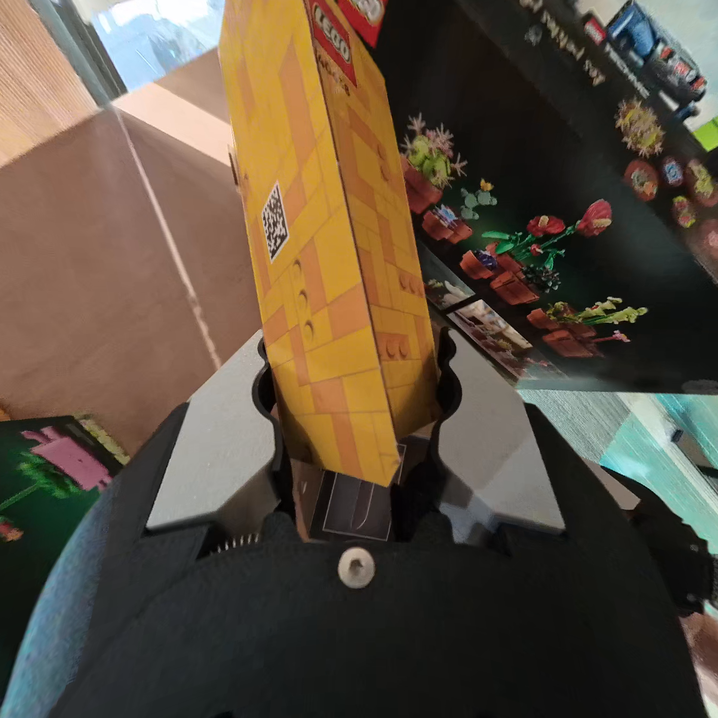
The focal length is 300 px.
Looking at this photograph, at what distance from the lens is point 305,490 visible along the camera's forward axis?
10.83 inches

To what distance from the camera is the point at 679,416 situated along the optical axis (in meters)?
1.427

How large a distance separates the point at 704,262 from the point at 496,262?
0.385ft

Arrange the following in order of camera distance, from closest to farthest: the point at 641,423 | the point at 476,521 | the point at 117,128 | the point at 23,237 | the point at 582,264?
the point at 476,521, the point at 582,264, the point at 23,237, the point at 117,128, the point at 641,423

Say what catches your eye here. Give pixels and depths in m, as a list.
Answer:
- yellow box [330,241]: 0.081 m

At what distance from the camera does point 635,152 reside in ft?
0.537

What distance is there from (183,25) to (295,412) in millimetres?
718

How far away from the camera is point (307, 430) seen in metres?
0.097

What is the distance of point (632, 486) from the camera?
0.968ft

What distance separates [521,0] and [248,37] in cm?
15.3

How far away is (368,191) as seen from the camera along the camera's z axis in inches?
3.39

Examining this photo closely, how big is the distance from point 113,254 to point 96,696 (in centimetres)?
40.4

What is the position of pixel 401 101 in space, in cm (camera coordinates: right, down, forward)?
(2.8, -16.9, 19.7)

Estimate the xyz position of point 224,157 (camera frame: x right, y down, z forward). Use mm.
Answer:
(-163, -244, 364)

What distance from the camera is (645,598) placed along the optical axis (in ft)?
0.161

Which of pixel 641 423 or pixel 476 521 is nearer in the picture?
pixel 476 521

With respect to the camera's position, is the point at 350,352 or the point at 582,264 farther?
the point at 582,264

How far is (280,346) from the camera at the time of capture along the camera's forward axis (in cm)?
10.5
